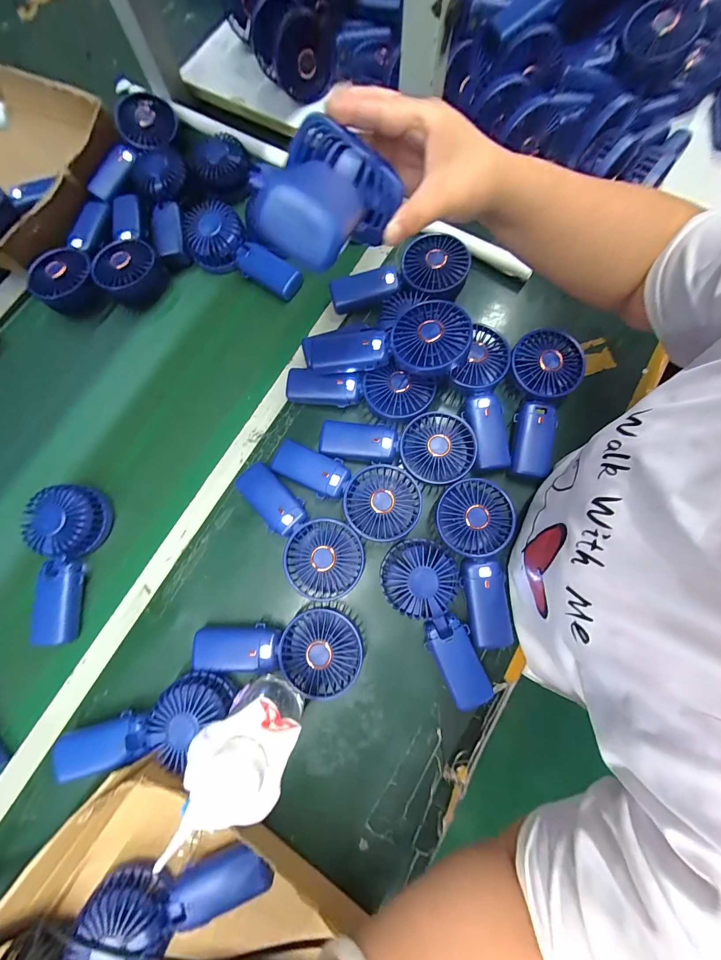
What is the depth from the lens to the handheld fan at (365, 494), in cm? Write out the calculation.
Edges: (284, 440), (408, 533)
Actual span across the view ≈ 18.5 cm
Span in pixels = √((408 − 284)² + (533 − 440)²) = 155 px
Focal length ≈ 350 px
Depth = focal length × actual span / span in pixels = 350 × 18.5 / 155 = 41.8 cm
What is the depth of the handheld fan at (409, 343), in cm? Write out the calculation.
Edges: (304, 339), (471, 339)
Actual span across the view ≈ 19.4 cm
Span in pixels = 471 − 304 = 167 px
Depth = focal length × actual span / span in pixels = 350 × 19.4 / 167 = 40.7 cm
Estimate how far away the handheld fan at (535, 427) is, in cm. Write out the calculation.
Edges: (542, 329), (542, 480)
Actual span across the view ≈ 19.0 cm
Span in pixels = 480 − 329 = 151 px
Depth = focal length × actual span / span in pixels = 350 × 19.0 / 151 = 44.0 cm
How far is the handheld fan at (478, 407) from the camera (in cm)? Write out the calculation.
Edges: (480, 324), (480, 471)
Actual span across the view ≈ 18.1 cm
Span in pixels = 471 − 324 = 147 px
Depth = focal length × actual span / span in pixels = 350 × 18.1 / 147 = 43.1 cm
